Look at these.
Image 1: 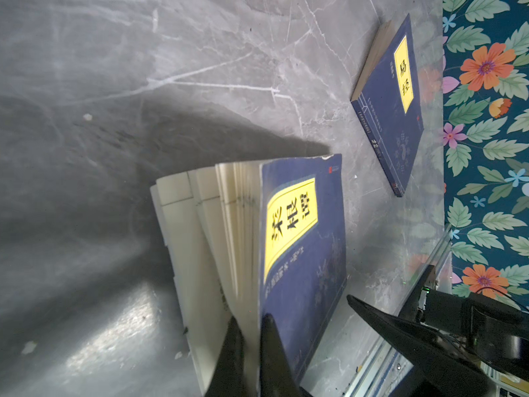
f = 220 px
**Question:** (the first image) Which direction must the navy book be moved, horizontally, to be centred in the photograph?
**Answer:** Left

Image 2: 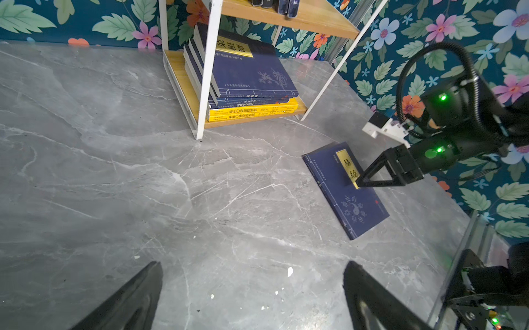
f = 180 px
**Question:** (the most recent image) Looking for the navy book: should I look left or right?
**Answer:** Right

